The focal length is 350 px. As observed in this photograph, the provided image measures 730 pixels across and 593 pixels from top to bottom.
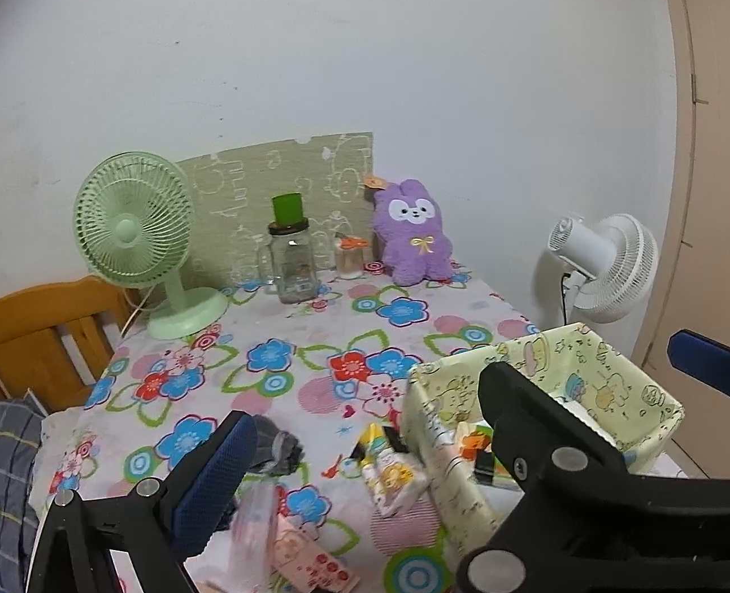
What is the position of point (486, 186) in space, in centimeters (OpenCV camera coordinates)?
(27.5, -25.9, 74.3)

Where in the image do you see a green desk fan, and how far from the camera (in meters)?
[141,235], 0.420 meters

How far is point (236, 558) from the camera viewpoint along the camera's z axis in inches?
8.04

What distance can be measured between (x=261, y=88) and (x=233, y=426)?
659 millimetres

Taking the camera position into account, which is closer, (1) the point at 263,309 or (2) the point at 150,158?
(2) the point at 150,158

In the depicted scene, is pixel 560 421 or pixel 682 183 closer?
pixel 560 421

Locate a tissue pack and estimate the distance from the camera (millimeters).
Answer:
[389, 471], 243 millimeters

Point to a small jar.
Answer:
(350,256)

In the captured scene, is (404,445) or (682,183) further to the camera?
(682,183)

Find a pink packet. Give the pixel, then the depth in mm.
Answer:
(311, 565), 202 mm

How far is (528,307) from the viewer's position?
3.022 ft

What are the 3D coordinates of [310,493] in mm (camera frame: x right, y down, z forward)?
(-53, 175, 273)

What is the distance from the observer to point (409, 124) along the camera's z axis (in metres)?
0.65

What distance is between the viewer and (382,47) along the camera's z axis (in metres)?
0.57

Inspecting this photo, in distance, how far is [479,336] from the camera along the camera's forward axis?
0.47m

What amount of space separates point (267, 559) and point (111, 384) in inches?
16.08

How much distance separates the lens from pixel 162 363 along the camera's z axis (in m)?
0.47

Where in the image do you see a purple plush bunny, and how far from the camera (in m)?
[413, 235], 0.623 m

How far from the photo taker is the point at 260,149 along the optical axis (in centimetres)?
61.6

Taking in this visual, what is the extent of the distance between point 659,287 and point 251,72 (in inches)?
54.82

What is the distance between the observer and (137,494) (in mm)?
62

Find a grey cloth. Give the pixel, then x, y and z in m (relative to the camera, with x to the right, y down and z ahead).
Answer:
(277, 450), at (-0.080, 0.135, 0.281)

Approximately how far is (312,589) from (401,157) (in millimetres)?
714
